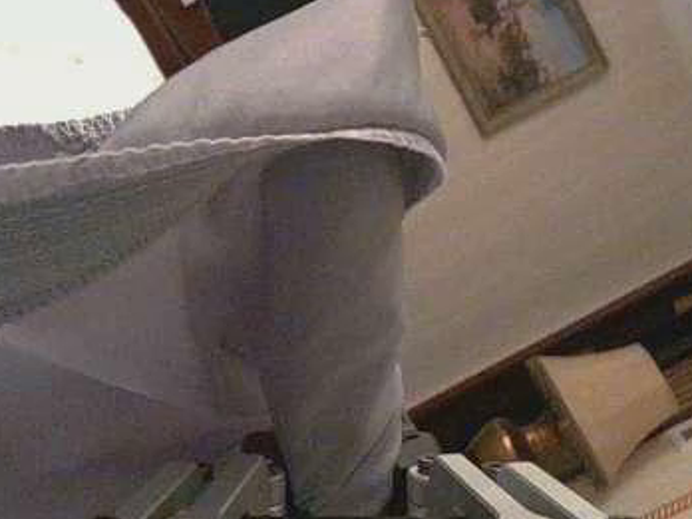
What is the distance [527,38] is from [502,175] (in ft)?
2.02

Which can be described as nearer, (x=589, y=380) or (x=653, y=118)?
(x=589, y=380)

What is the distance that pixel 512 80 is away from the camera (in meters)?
3.55

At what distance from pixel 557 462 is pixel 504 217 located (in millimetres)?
1446

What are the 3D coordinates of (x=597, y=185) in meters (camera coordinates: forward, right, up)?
(3.655, 1.152, 0.338)

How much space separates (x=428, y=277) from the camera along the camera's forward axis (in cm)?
373.8

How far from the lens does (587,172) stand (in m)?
3.64

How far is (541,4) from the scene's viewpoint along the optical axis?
3481 millimetres

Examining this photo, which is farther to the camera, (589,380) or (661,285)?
(661,285)

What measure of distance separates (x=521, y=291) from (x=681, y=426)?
1.28 metres

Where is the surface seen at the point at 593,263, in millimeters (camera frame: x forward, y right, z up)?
(3728, 1158, -20)

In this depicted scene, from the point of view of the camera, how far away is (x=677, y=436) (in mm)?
2521

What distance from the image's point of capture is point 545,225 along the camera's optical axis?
3690 millimetres

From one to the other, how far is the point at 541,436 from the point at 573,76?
179.5 cm

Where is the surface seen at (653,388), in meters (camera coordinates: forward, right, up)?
(2.340, 0.903, -0.382)

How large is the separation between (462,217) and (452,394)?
836 millimetres

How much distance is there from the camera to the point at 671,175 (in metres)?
3.65

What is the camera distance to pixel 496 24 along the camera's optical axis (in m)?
3.50

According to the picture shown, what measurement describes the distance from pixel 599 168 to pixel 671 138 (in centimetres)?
33.9

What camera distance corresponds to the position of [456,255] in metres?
3.72
